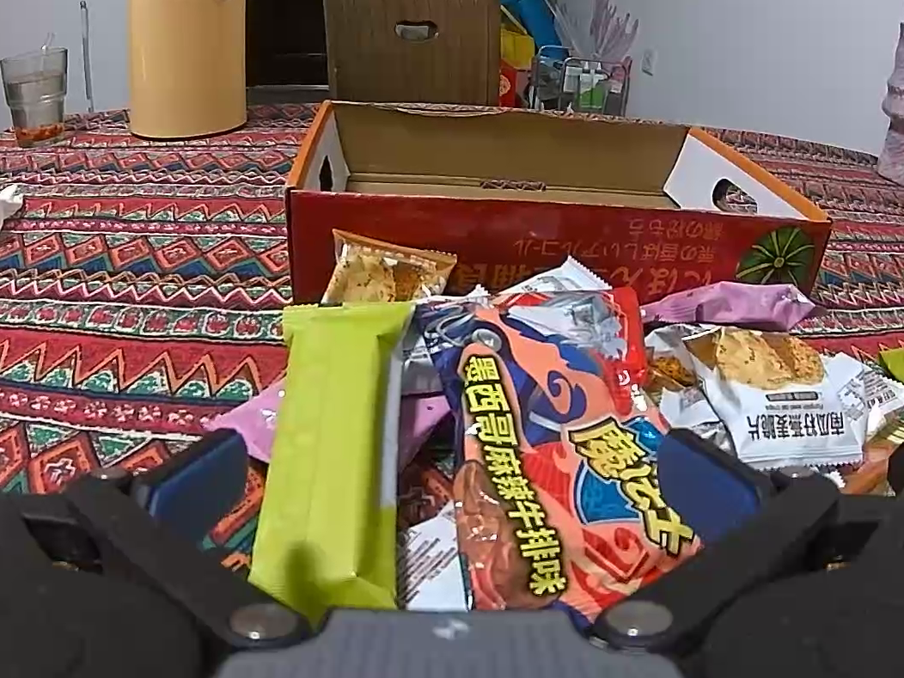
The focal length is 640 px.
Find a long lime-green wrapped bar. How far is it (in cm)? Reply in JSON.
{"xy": [332, 441], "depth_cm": 20.0}
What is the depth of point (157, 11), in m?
0.590
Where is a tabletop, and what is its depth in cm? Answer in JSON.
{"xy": [63, 295], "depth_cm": 34.0}
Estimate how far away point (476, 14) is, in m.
1.338
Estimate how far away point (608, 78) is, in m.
2.186
